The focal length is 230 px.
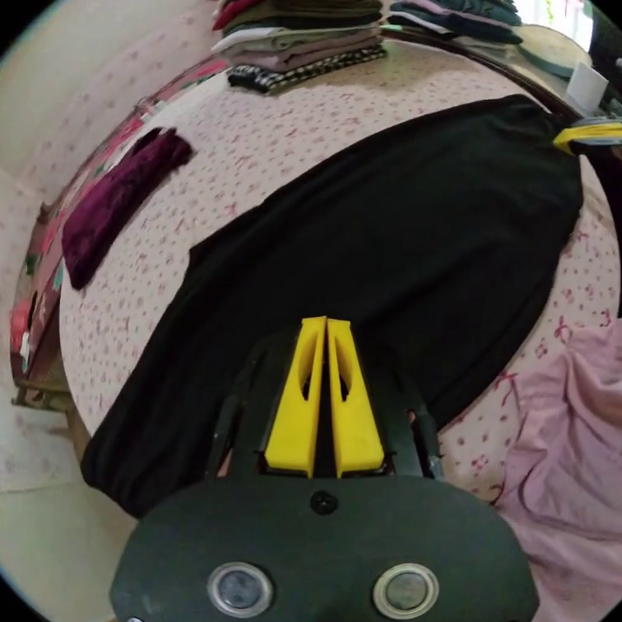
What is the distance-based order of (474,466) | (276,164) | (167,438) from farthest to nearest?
(276,164)
(167,438)
(474,466)

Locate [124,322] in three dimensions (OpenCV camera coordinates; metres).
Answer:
(-0.366, 0.017, 0.371)

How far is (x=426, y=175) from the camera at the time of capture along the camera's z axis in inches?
11.00

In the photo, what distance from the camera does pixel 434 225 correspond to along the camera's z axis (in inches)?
10.04

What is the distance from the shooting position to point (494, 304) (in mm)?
212

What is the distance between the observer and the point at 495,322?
0.207 metres

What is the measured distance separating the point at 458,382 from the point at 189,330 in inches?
13.19

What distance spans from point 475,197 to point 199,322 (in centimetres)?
41.7

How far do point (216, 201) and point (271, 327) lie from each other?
0.916ft

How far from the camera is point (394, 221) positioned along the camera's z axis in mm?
269

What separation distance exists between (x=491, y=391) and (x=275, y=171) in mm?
458

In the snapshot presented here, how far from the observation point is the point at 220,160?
42.6 centimetres

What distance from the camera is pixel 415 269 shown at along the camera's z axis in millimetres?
246

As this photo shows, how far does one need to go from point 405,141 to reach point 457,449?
0.450 meters

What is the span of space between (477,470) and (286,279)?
12.66 inches

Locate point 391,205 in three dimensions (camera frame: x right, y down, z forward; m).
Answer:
(0.104, -0.141, 0.278)

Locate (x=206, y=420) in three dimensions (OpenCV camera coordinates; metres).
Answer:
(-0.131, 0.134, 0.252)

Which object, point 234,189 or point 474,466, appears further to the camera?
point 234,189

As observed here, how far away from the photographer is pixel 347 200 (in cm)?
29.5

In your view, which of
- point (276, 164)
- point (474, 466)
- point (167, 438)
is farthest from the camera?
point (276, 164)

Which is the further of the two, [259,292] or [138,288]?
[138,288]

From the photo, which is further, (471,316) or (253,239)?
(253,239)

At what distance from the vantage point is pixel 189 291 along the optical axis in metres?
0.309
